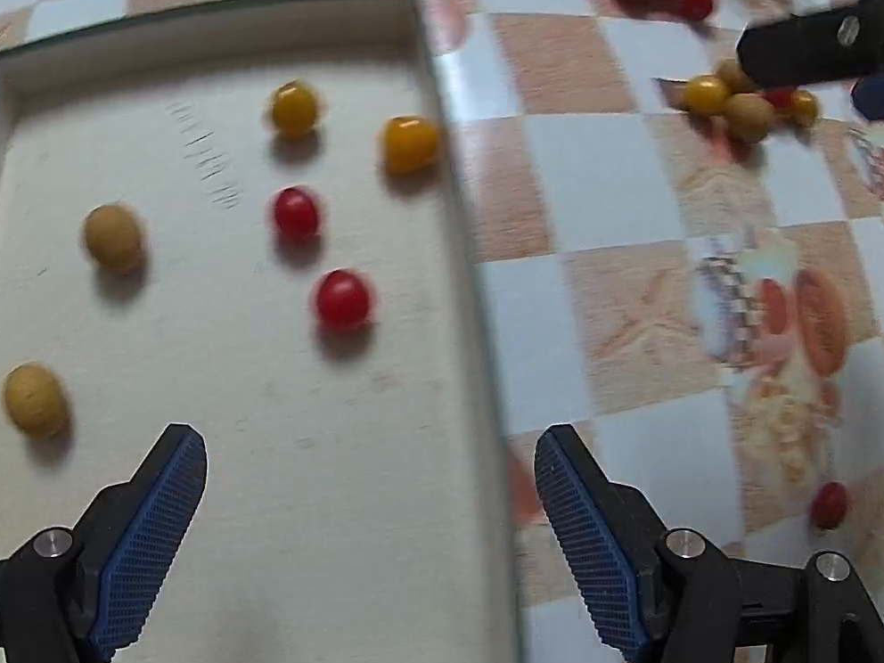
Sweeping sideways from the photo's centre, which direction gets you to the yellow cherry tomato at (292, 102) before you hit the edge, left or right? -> left
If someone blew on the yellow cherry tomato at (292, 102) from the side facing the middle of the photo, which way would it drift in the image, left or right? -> left
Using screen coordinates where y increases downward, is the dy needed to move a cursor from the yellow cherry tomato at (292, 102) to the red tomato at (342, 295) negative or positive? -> positive
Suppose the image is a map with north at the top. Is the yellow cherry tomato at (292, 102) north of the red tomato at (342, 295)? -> yes
